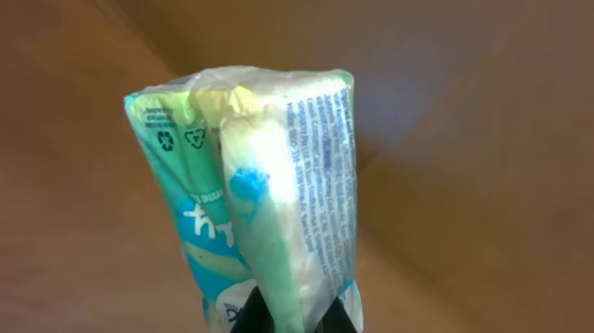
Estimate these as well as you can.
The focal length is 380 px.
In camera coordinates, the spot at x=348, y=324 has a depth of 7.2 cm.
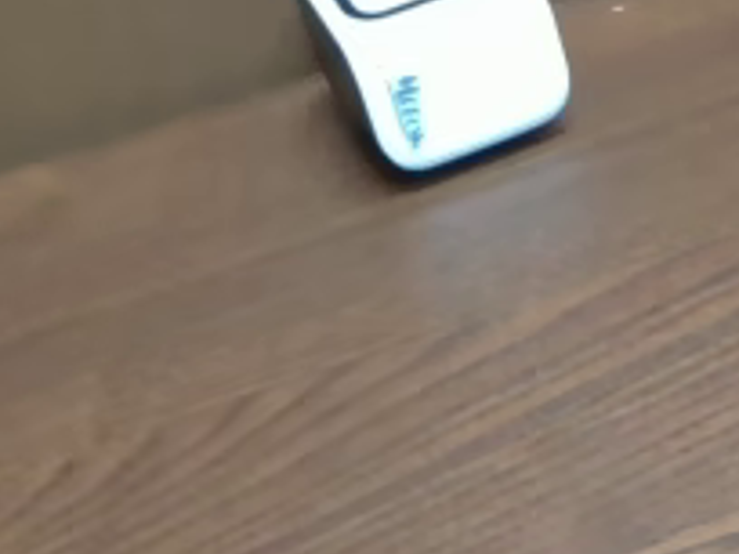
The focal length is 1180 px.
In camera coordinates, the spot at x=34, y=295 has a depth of 50.5 cm.
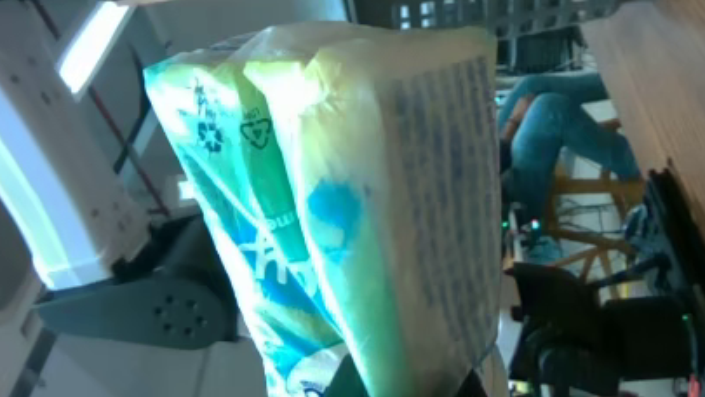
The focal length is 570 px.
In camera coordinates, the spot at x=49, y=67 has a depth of 36.8 cm.
